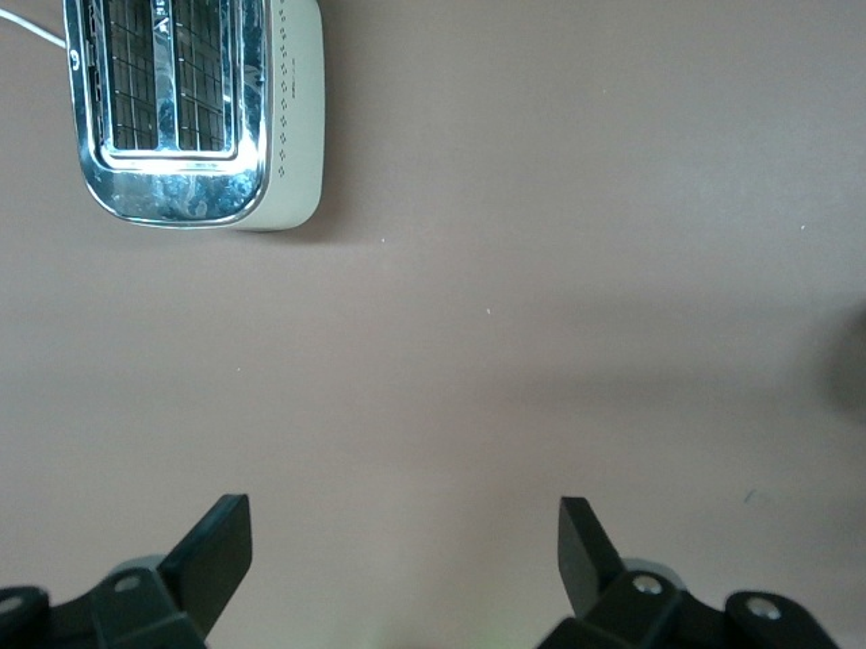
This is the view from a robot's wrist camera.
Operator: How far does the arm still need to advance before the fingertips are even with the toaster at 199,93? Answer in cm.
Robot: 29.1 centimeters.
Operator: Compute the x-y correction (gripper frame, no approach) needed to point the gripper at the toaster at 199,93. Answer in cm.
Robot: 18.8 centimeters left; 23.5 centimeters up.
